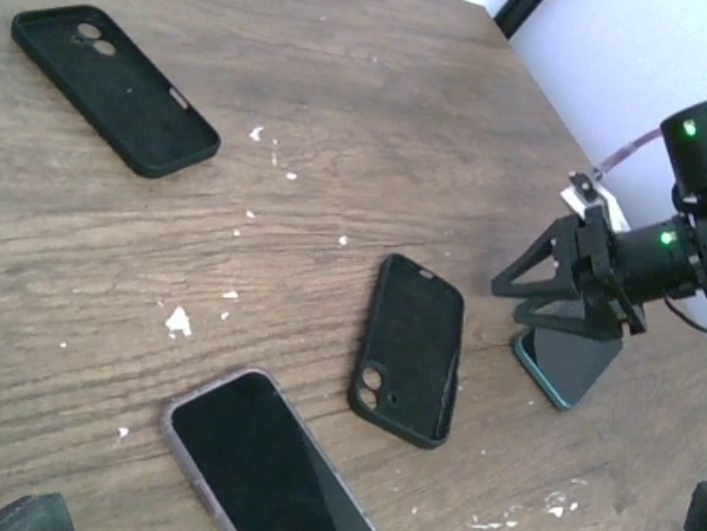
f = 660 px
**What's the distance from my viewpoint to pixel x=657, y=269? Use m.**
0.463 meters

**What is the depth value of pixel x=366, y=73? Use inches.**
26.8 inches

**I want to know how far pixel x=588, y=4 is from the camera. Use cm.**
90.1 centimeters

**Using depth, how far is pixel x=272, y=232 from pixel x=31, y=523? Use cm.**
39.9 centimeters

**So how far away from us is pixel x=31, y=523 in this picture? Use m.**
0.084 meters

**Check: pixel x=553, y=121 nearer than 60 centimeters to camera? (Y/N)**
N

